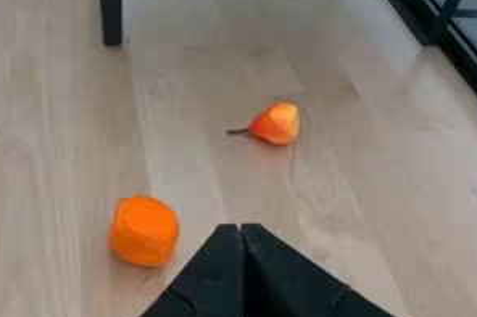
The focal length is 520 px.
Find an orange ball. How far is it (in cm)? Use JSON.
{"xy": [144, 229], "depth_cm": 28.6}
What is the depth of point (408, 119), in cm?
42.6
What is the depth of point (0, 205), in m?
0.324
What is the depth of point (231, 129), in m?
0.394
